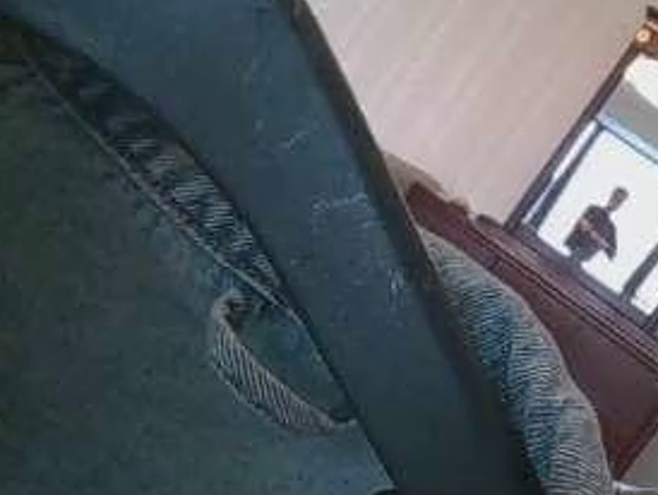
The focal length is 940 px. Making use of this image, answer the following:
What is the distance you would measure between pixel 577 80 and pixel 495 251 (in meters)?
0.883

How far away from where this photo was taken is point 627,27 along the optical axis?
3.525 m

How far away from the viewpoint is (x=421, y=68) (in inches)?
152.48

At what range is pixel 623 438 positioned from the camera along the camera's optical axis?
291.8 centimetres

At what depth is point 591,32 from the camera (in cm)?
358.5

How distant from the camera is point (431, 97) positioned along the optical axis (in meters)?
3.846

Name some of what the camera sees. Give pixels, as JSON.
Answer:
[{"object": "black clothes hanger", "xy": [344, 289]}]

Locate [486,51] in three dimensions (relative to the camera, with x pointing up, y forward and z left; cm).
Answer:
(78.7, 376.1, -63.5)

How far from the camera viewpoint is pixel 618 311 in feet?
11.166

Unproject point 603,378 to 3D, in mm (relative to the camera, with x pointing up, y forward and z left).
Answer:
(-430, 2991, -904)

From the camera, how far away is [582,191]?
3.525 metres

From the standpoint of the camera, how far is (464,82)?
149.21 inches
